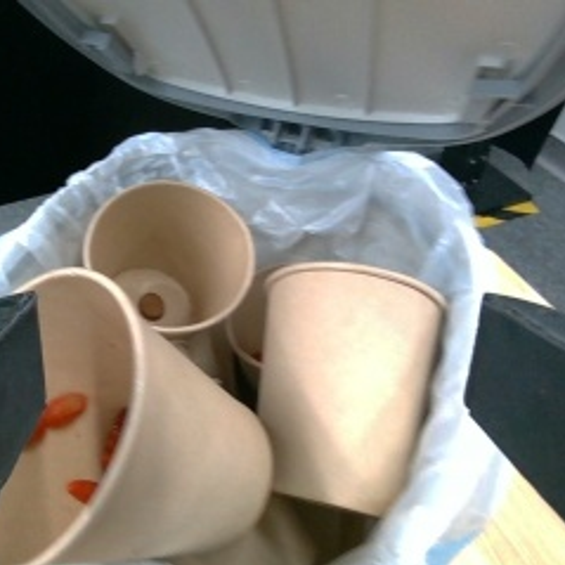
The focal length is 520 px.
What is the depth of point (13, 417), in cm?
8.2
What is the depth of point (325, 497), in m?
0.16
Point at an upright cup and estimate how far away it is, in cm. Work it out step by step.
Location: (348, 379)
Edge pixels: (312, 499), (363, 273)
Apparent size = sqrt((363 - 312)^2 + (499 - 273)^2) = 232 px
Real size ≈ 7.9 cm
Distance from the camera = focal length * real size / apparent size = 520 * 7.9 / 232 = 17.7 cm
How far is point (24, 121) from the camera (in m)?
1.07
